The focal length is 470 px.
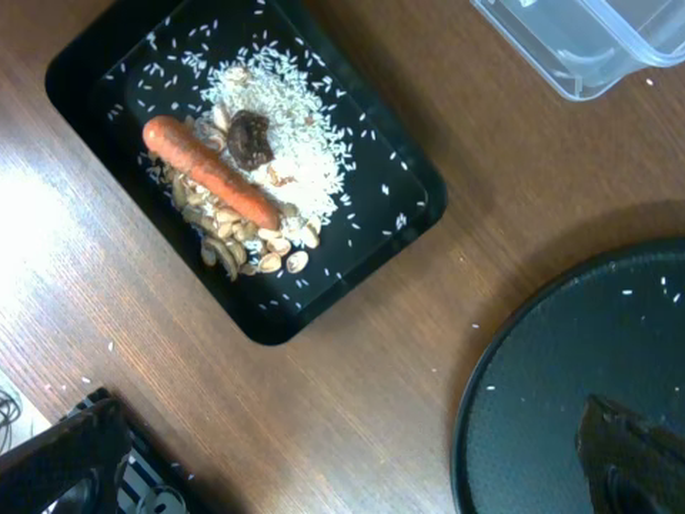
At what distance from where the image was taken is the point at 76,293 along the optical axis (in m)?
0.399

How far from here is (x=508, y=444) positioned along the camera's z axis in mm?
383

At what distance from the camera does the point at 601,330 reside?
36.8 cm

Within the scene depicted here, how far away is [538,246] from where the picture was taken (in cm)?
37.0

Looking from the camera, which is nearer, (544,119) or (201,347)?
(544,119)

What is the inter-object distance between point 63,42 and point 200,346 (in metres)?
0.271

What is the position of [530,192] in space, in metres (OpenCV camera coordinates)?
(0.150, -0.052, 0.366)

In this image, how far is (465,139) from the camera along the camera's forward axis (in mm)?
366

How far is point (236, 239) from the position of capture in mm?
376

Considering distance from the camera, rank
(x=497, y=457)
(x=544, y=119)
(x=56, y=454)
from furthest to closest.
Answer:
(x=497, y=457), (x=544, y=119), (x=56, y=454)

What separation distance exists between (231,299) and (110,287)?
10.9 centimetres

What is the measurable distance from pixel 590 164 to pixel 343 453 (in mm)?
314

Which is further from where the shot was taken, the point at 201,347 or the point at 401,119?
the point at 201,347

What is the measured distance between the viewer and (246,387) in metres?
0.398

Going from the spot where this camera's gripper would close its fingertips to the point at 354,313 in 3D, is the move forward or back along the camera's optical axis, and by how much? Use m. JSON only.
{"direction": "forward", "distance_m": 0.290}

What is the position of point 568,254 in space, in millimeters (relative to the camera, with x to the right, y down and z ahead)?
(183, -2, 369)

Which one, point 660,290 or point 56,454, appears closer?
point 56,454

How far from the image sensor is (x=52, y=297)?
0.401 m

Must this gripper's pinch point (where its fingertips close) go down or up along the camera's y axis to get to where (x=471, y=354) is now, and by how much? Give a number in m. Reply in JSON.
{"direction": "down", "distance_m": 0.047}

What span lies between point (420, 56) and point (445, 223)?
133mm

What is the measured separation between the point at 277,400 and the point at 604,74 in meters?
0.369

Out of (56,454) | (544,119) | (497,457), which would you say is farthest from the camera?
(497,457)

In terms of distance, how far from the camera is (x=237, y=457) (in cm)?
40.5

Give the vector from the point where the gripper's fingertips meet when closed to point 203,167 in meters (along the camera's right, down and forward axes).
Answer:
(-0.106, -0.101, 0.256)

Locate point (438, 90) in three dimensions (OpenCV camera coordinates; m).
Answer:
(0.076, -0.131, 0.364)

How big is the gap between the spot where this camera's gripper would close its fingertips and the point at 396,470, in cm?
33.9

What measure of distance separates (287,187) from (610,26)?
23.7 cm
